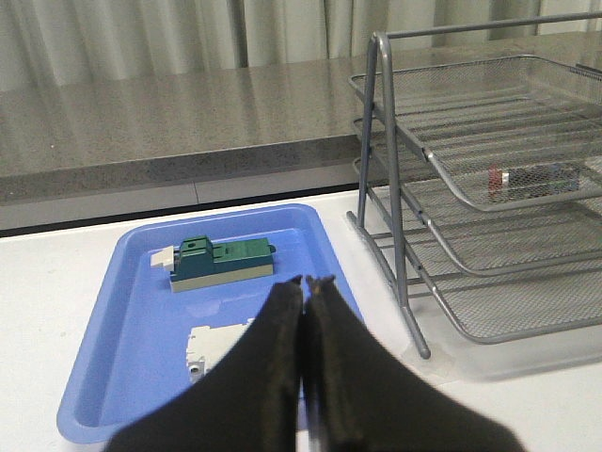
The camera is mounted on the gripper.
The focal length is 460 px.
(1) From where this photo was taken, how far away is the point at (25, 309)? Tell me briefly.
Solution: About 543 millimetres.
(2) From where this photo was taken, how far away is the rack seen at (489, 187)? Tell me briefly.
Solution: About 380 millimetres.
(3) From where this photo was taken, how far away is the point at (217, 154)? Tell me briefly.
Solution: About 699 millimetres.
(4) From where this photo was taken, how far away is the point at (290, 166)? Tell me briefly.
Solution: About 726 millimetres.
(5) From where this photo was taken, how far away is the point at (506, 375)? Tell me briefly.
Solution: About 404 millimetres.
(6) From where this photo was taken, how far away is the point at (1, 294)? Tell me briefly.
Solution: About 573 millimetres.
